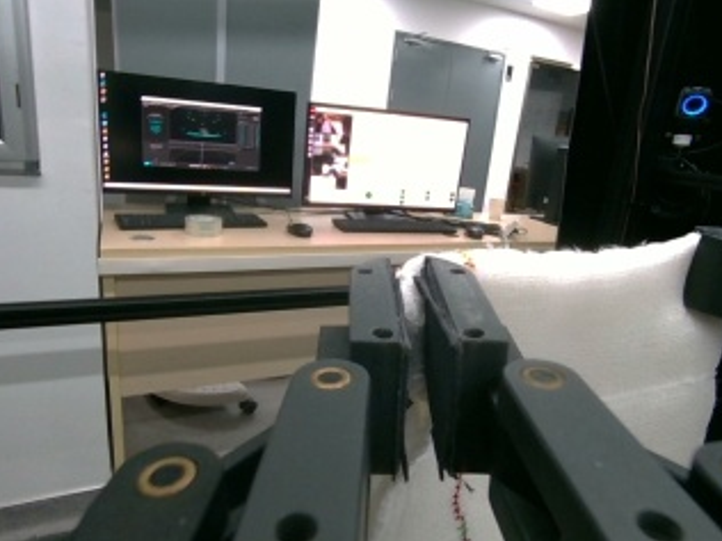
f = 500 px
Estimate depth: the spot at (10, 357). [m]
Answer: Relative to the camera, the spot at (10, 357) sits at a depth of 1.15m.
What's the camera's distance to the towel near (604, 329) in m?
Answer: From the look of it, the towel near (604, 329) is 0.15m from the camera.
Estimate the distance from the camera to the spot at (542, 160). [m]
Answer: The distance between the lens and the spot at (542, 160) is 2.47m.
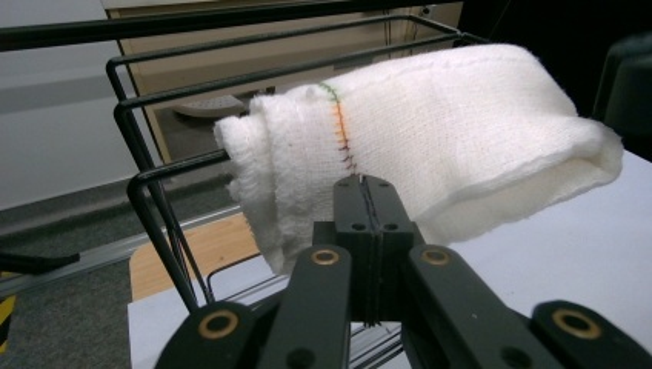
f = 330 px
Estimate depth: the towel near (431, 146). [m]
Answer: Relative to the camera, the towel near (431, 146) sits at a depth of 0.11m.
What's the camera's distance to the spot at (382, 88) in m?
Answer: From the look of it, the spot at (382, 88) is 0.11m from the camera.
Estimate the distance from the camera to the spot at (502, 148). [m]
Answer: The distance between the lens and the spot at (502, 148) is 0.10m.
